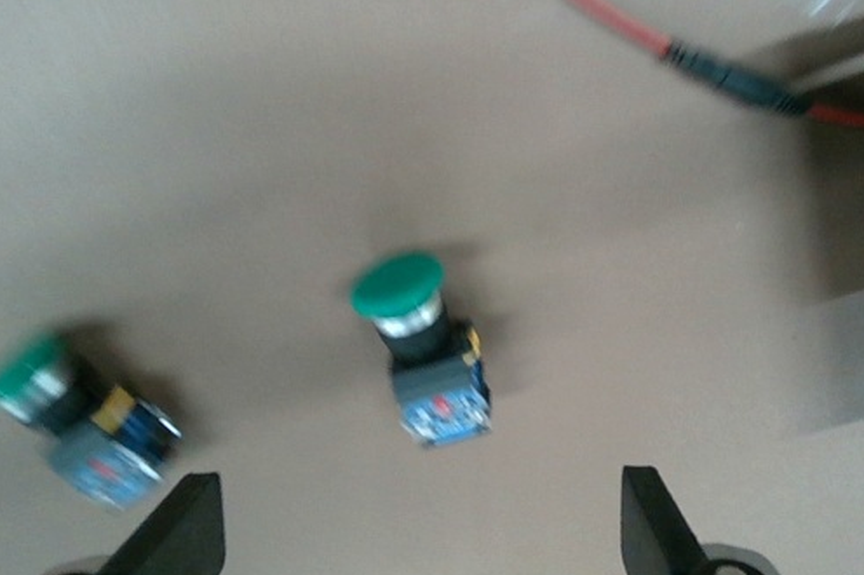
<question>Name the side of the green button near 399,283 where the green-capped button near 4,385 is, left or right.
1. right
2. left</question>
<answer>2</answer>
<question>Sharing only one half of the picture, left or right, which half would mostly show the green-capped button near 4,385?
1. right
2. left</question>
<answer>2</answer>
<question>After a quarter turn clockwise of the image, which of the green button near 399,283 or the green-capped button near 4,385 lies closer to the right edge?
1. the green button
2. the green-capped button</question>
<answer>1</answer>
